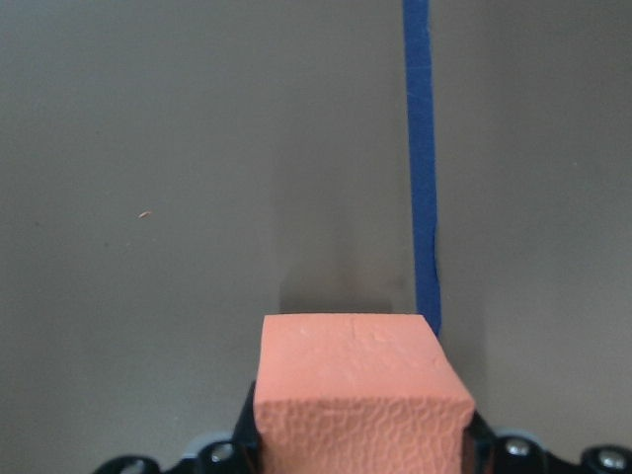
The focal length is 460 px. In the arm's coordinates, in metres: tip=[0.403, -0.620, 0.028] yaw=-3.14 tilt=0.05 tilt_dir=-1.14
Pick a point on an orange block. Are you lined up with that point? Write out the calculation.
Orange block: pixel (360, 394)
Going straight down, the gripper lands at: (352, 403)
Gap right in the image ≈ 0.001 m
Gap up in the image ≈ 0.021 m
Image right, in the arm's axes = (cos(yaw), sin(yaw)) = (cos(-3.14), sin(-3.14)) = (-1.000, -0.002)
Image up, in the arm's axes = (-sin(yaw), cos(yaw)) = (0.002, -1.000)
Move = gap right · image right + gap up · image up = 0.001 · (-1.000, -0.002) + 0.021 · (0.002, -1.000) = (-0.001, -0.021) m
Goal = tip + move = (0.403, -0.620) + (-0.001, -0.021) = (0.402, -0.641) m
Distance to move = √((-0.001)² + (-0.021)²) = 0.021 m
Lined up (within 0.02 m)? 0.021 ≥ 0.02, so no
